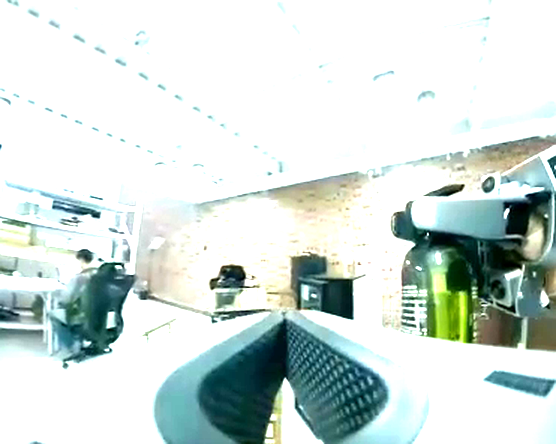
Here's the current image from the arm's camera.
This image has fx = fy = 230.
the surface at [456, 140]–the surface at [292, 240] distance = 3.8 meters
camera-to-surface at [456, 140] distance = 3.2 meters
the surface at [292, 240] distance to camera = 4.8 meters
